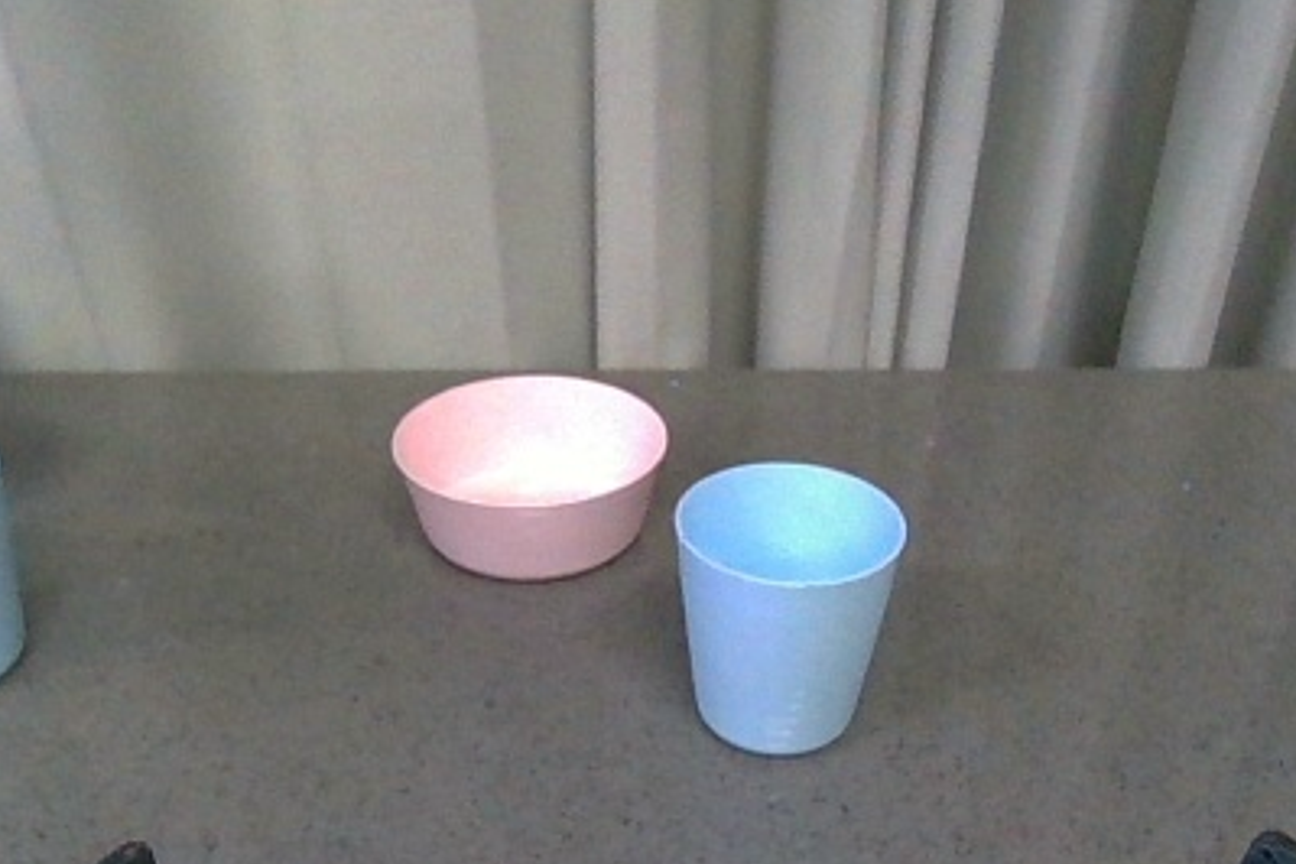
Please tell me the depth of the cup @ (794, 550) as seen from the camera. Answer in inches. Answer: 18.8 in.
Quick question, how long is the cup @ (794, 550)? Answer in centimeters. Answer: 10.4 cm.
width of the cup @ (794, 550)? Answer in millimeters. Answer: 65 mm.
